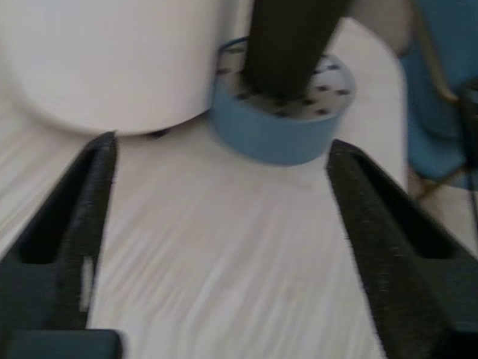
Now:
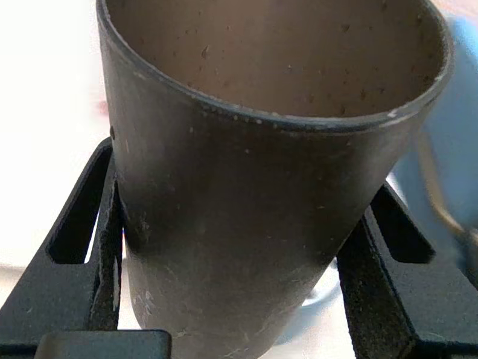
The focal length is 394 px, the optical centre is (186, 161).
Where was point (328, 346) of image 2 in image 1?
hidden
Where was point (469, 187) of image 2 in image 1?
[467, 64]
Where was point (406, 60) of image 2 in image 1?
out of view
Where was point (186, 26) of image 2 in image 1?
out of view
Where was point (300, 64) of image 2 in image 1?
out of view
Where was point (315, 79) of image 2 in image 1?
out of view
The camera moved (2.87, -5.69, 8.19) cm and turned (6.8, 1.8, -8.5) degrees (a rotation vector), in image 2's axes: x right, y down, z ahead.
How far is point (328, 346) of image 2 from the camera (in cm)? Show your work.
Match in image 1: hidden, so can't triangulate
Estimated depth ≈ 25.6 cm
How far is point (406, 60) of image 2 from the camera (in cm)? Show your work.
Match in image 1: out of view, so can't triangulate
Estimated depth ≈ 11.5 cm
